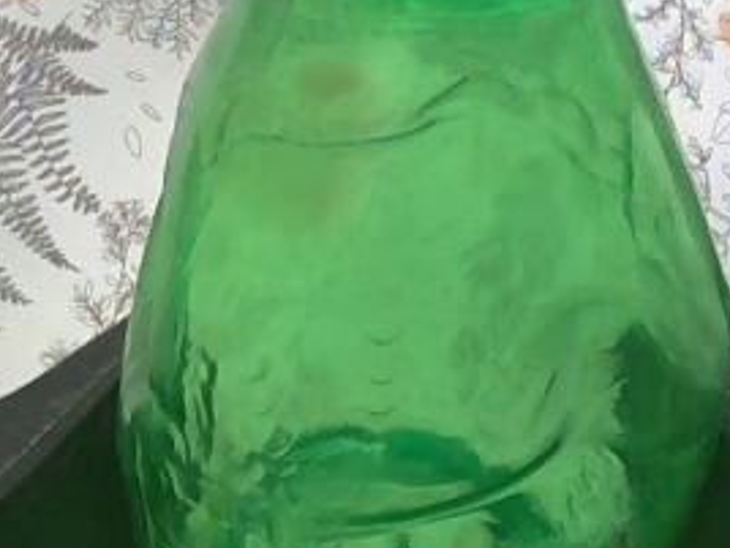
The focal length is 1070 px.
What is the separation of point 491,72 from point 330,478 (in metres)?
0.03

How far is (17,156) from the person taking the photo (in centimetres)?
36.3

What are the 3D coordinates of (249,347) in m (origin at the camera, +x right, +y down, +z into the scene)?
(-0.009, 0.006, 0.083)

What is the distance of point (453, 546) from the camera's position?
8.6 centimetres

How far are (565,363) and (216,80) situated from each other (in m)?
0.04

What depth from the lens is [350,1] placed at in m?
0.07

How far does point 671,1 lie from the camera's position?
1.492 feet

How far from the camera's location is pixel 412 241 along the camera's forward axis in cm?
7.7

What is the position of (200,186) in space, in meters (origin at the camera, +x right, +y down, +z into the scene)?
(-0.013, -0.007, 0.084)

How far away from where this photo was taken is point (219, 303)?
0.275ft

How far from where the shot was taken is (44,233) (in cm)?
35.6

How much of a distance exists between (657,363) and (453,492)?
0.02m

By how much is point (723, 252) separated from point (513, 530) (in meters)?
0.35

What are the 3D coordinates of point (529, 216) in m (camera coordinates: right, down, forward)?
(0.012, -0.004, 0.077)

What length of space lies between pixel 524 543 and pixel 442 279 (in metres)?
0.03

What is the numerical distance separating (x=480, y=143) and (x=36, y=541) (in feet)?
0.17

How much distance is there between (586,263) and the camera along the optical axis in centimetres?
8.0

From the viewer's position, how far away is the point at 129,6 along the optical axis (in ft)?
1.29
